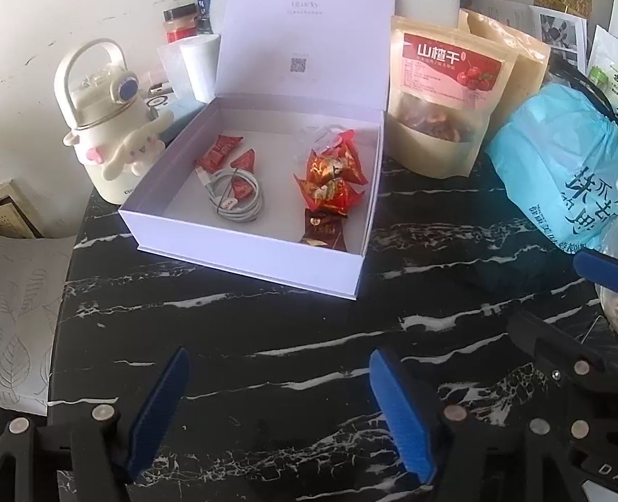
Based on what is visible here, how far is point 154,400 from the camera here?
0.08m

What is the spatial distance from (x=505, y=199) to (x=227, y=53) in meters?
0.39

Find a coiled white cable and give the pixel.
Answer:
[238,202]

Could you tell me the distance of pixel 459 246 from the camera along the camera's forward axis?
0.29 m

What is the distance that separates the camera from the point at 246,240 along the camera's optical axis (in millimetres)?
228

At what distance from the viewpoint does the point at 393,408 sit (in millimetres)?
90

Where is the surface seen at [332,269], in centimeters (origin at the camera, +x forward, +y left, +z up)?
(23.0, -1.7, -1.4)

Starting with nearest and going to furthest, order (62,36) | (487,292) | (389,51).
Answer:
(487,292) < (389,51) < (62,36)

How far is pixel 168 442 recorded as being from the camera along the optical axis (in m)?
0.18

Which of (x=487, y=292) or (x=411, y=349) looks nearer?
(x=411, y=349)

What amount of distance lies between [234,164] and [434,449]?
1.098ft

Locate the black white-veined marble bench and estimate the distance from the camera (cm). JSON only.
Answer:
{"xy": [291, 323], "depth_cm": 24.3}

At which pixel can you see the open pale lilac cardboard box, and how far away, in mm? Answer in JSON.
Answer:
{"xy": [239, 240], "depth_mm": 229}

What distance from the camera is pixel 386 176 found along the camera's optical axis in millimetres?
345

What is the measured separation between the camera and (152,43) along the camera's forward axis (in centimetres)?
43.9

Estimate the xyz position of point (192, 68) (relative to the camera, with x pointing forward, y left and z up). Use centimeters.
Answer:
(36.6, 15.6, 25.7)

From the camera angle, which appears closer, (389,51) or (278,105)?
(389,51)

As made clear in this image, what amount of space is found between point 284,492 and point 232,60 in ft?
1.47

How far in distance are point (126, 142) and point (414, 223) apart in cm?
29.2

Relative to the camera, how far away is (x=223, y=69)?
0.35m
